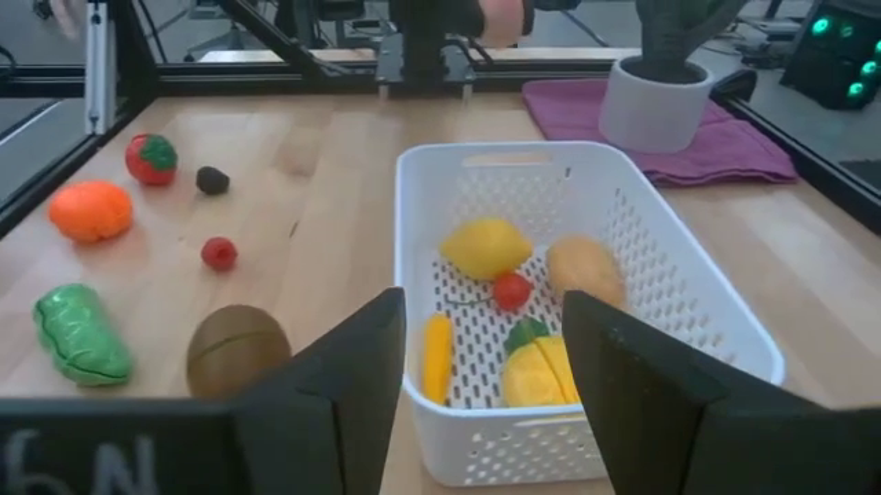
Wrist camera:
Does the basket at (567, 187) have to shift right to be in line with the gripper, which stays put? Yes or no?
no

Horizontally in the image, is the orange toy fruit at (90, 206) on the left or the right of the basket at (567, 187)?
left

